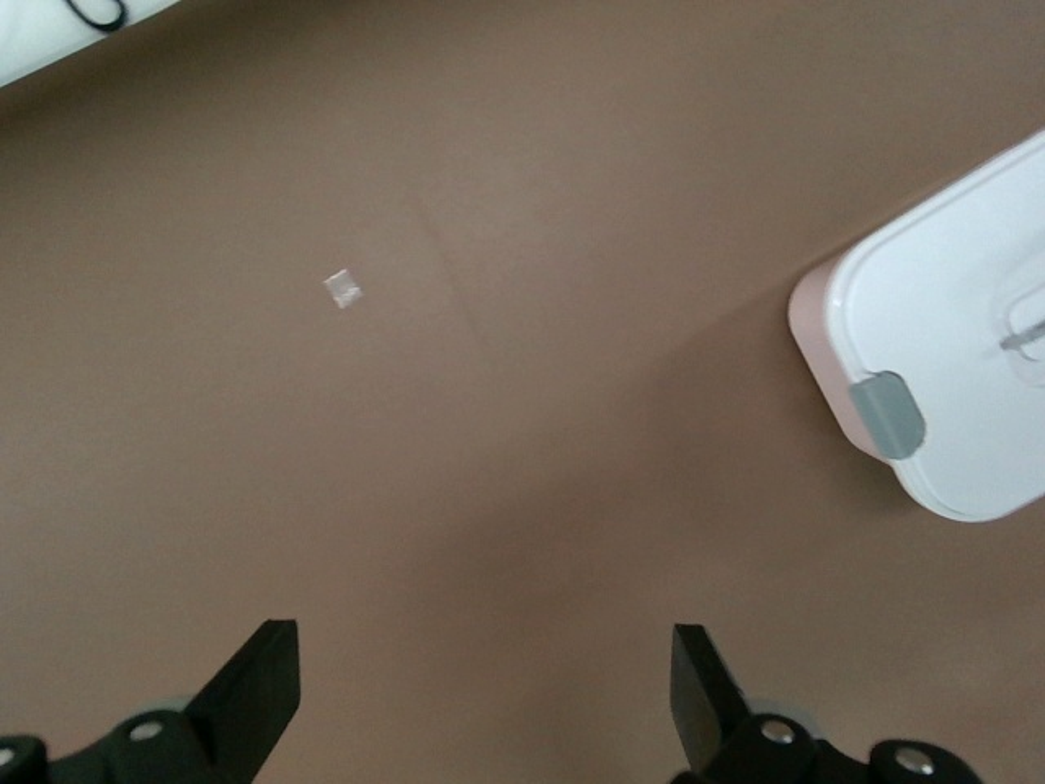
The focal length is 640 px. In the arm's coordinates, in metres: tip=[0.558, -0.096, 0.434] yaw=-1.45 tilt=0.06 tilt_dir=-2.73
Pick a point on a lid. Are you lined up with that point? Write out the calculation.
Lid: at (938, 298)
Where the gripper would land: (508, 397)
Offset right in the image ≈ 0.311 m
Offset up in the image ≈ 0.085 m
Image right, in the arm's axes = (cos(yaw), sin(yaw)) = (cos(-1.45), sin(-1.45)) = (0.121, -0.993)
Image up, in the arm's axes = (-sin(yaw), cos(yaw)) = (0.993, 0.121)
Move = offset right × image right + offset up × image up = 0.311 × (0.121, -0.993) + 0.085 × (0.993, 0.121) = (0.122, -0.299) m
New position = tip + move = (0.558, -0.096) + (0.122, -0.299) = (0.680, -0.395) m
Distance to move = √(0.122² + (-0.299)²) = 0.323 m
Lined up (within 0.02 m)? 0.323 ≥ 0.02, so no
